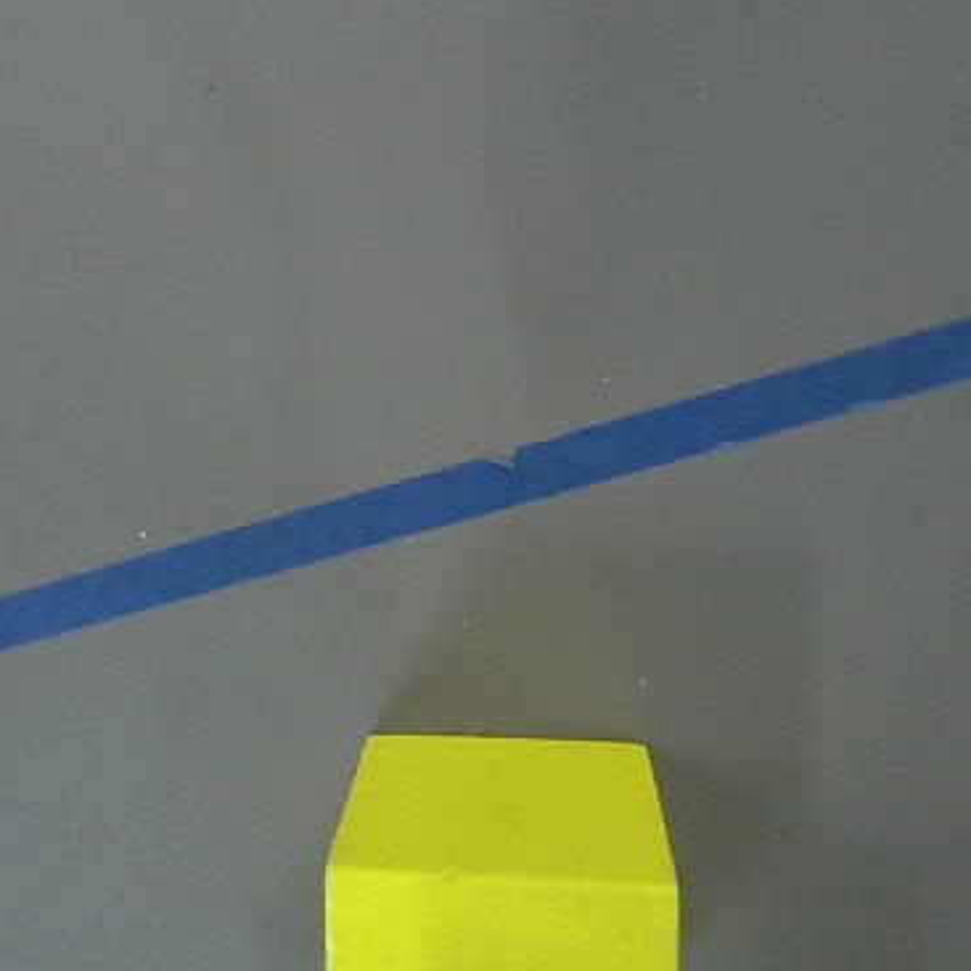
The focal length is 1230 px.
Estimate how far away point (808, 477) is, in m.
0.212
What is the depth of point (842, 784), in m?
0.217
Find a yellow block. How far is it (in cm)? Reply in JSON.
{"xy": [488, 853], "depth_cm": 18.1}
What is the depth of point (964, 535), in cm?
21.0
